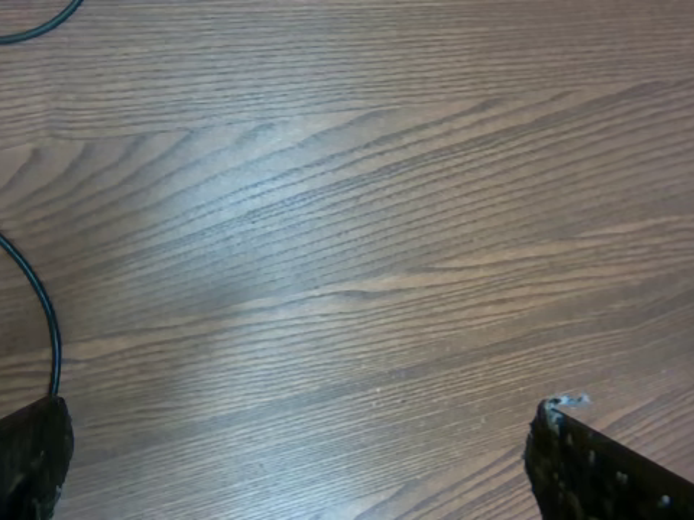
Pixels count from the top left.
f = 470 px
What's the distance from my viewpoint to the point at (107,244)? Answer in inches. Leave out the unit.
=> 11.2
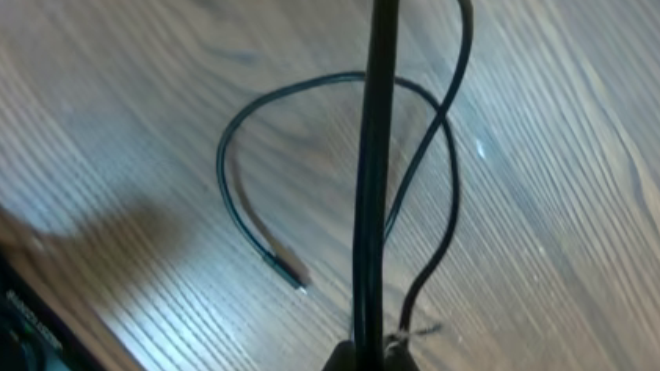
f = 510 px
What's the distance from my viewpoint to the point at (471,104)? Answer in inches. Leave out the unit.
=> 12.0
